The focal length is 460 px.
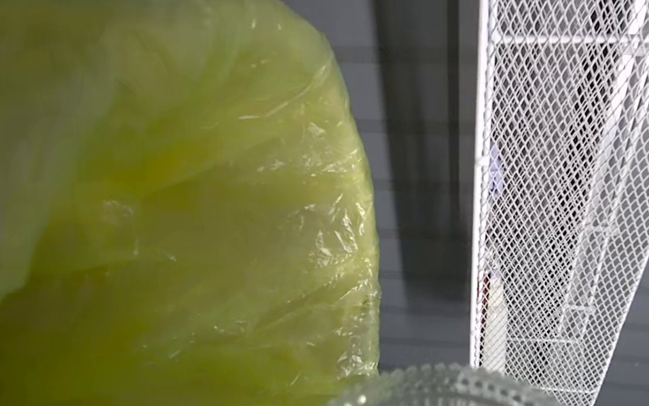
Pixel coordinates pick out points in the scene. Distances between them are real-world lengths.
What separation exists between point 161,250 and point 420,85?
8.55 inches

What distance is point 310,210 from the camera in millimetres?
251

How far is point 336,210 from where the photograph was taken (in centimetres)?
25.7

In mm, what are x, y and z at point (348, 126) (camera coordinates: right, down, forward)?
(14, -34, 229)

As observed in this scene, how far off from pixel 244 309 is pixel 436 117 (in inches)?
8.16

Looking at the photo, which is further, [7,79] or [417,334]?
[417,334]

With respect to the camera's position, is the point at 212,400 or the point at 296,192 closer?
the point at 296,192

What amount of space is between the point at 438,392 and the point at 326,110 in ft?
0.50

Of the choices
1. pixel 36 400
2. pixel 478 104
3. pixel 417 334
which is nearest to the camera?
pixel 478 104

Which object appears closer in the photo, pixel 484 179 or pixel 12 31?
pixel 12 31

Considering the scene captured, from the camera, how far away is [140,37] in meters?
0.10

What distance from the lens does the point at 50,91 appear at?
87 mm

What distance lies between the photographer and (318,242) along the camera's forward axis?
10.31 inches

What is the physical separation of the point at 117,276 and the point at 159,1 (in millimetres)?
186

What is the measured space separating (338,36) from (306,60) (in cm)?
19.5

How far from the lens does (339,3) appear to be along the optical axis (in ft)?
1.13

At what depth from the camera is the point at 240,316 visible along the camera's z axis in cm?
27.5

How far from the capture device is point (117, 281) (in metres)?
0.26

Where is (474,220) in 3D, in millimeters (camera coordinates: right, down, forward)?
(87, 9, 251)

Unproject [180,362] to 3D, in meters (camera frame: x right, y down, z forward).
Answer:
(-0.076, 0.085, 0.279)

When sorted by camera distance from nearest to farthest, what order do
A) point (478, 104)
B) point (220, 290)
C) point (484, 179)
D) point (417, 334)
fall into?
point (478, 104)
point (484, 179)
point (220, 290)
point (417, 334)

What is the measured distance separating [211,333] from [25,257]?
0.20m

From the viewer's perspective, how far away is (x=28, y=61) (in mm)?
86
